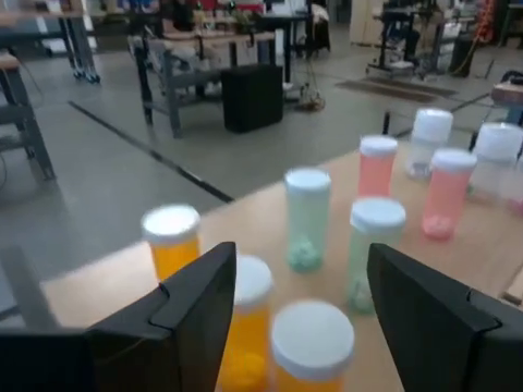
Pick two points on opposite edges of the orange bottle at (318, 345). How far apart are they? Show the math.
Physical span: about 2.6 cm
Opposite edges: (271, 345), (354, 345)
Span in the image = 354 - 271 = 83 px
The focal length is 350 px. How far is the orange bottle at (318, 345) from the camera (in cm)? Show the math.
Distance from the camera = focal length * physical span / span in the image = 350 * 2.6 / 83 = 11.0 cm
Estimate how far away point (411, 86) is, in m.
4.786
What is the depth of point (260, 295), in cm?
12.8
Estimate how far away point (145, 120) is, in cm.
355.1
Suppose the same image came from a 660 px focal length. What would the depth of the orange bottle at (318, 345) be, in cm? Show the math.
Distance from the camera = focal length * physical span / span in the image = 660 * 2.6 / 83 = 20.7 cm
